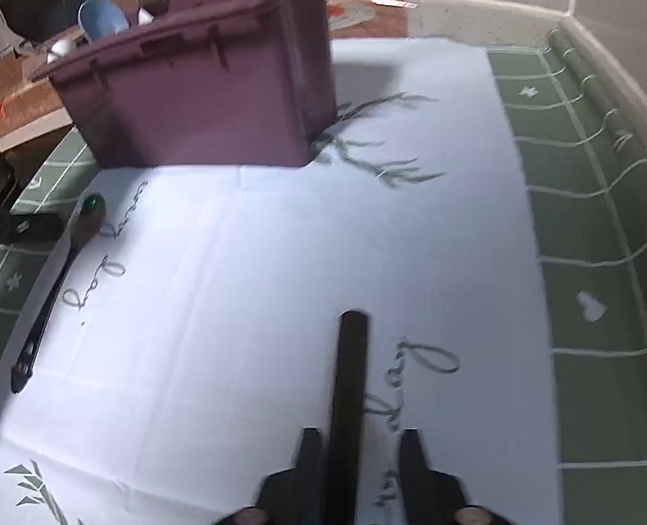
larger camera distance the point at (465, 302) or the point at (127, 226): point at (127, 226)
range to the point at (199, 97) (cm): 20.5
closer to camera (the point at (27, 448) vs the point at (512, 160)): point at (27, 448)
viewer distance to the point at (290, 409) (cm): 14.4
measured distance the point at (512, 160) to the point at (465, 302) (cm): 10.6
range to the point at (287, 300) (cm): 17.5
